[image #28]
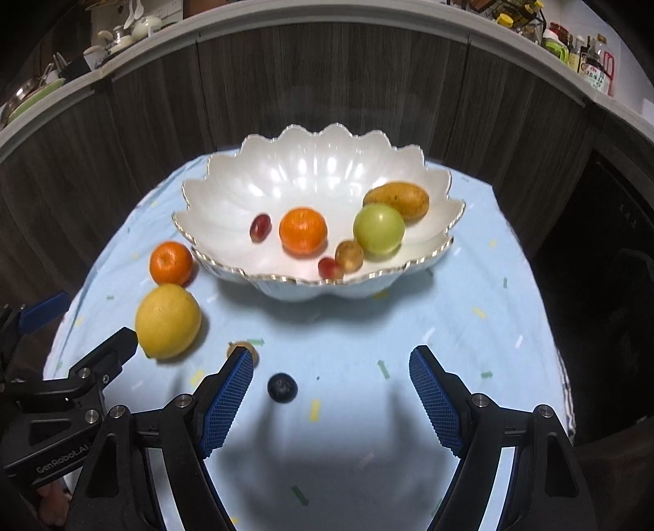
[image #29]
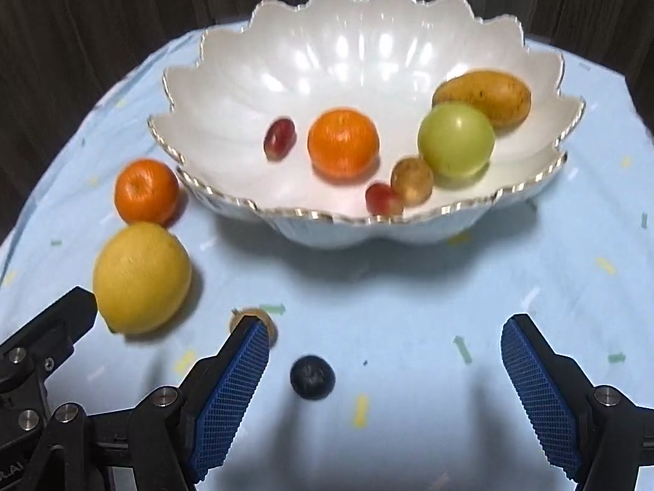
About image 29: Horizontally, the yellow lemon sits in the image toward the left.
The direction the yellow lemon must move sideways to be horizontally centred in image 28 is right.
